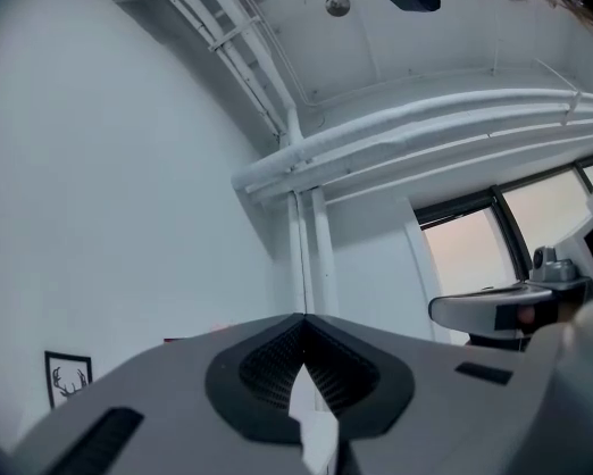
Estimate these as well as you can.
Would you say the spot at 292,248 sits under 90 cm away from the camera? (yes/no)
Answer:
no
I want to know how far the spot at 292,248 is from the spot at 301,269. (Unit: cm) Tell me briefly.
Answer:
15.8 cm or so.
Report the depth value at the spot at 151,278. (Unit: cm) Tell me briefly.
Answer:
Approximately 53.6 cm.
Pick the nearer of the spot at 394,148 and the spot at 437,194. Answer in a sentence.
Answer:
The spot at 394,148 is closer.
